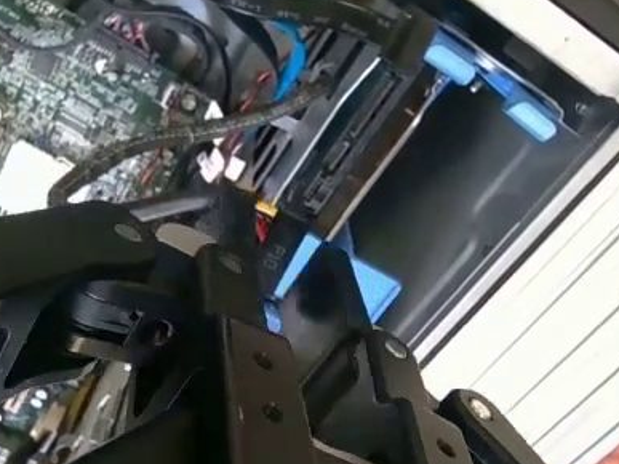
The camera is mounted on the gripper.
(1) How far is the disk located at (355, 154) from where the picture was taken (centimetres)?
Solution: The disk located at (355, 154) sits about 21 centimetres away.
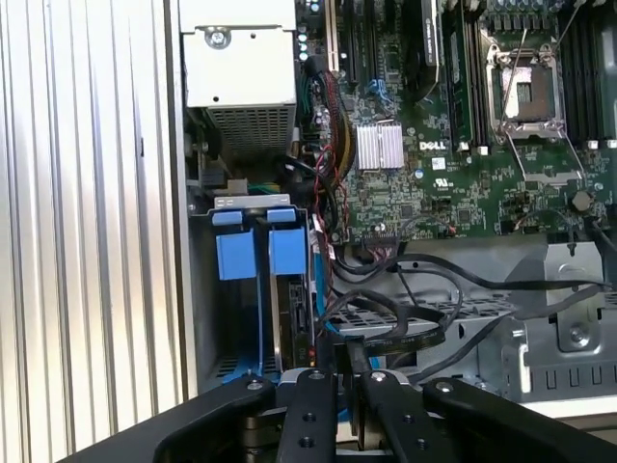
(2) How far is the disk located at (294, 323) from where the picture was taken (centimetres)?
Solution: The disk located at (294, 323) sits about 23 centimetres away.
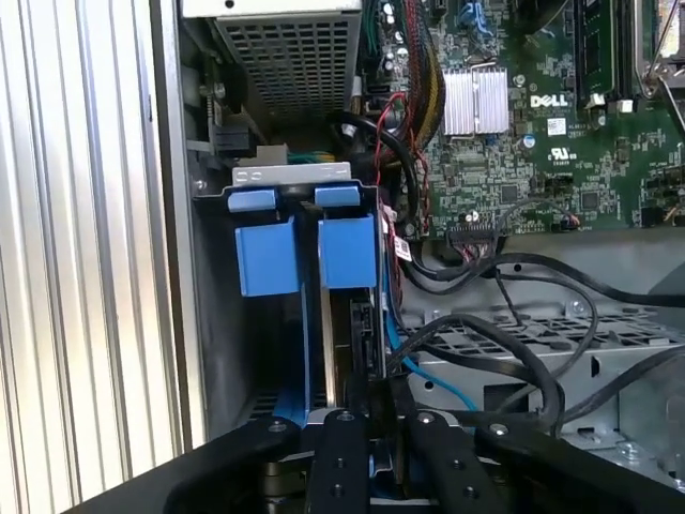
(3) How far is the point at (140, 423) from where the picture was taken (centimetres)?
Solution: The point at (140, 423) sits about 32 centimetres away.
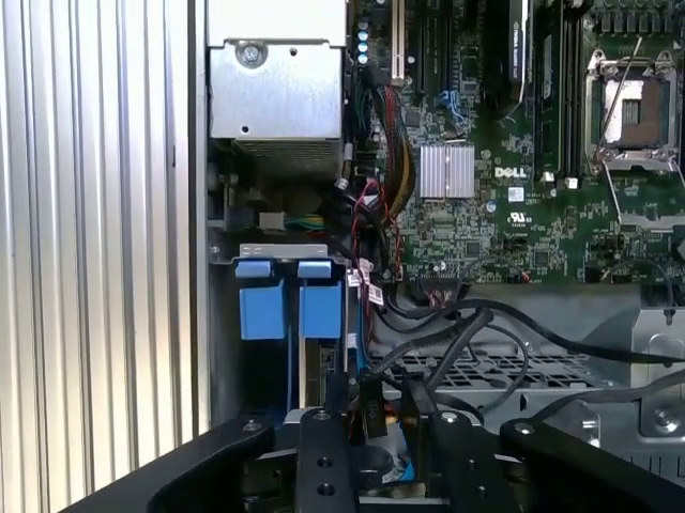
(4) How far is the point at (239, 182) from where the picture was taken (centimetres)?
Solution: The point at (239, 182) sits about 24 centimetres away.
